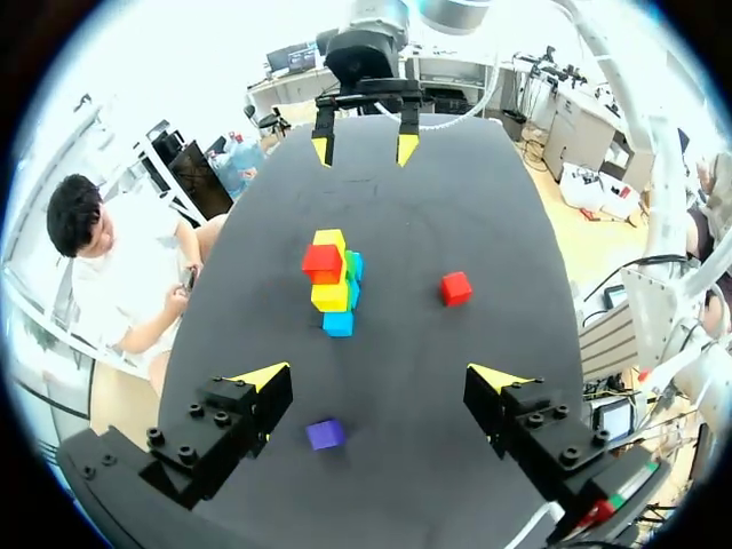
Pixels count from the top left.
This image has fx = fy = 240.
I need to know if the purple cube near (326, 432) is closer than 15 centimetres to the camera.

No

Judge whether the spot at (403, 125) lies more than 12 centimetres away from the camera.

Yes

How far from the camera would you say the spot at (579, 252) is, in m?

1.138 metres

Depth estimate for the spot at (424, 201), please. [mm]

411 millimetres

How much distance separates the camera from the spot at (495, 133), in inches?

20.9 inches

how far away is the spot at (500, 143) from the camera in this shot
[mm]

502 millimetres

